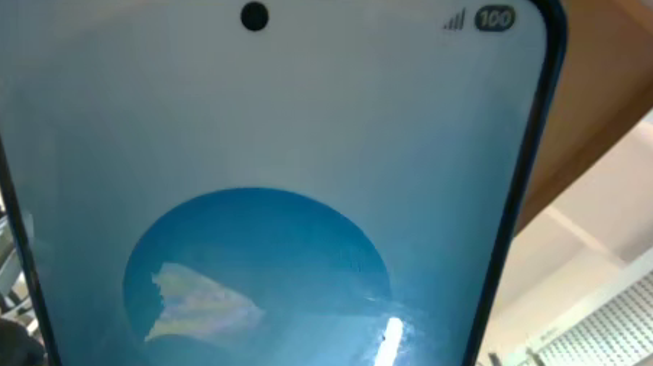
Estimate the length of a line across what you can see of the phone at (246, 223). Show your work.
Real size ≈ 8.3 cm
Edges: (12, 222), (513, 225)
Apparent size = √((513 − 12)² + (225 − 222)²) = 501 px
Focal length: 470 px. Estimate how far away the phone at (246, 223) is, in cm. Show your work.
Distance from the camera = focal length × real size / apparent size = 470 × 8.3 / 501 = 7.8 cm
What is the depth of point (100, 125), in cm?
7.1
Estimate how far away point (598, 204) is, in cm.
238.6
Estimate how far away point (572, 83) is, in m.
0.81
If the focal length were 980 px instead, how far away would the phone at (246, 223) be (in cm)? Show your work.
Distance from the camera = focal length × real size / apparent size = 980 × 8.3 / 501 = 16.2 cm
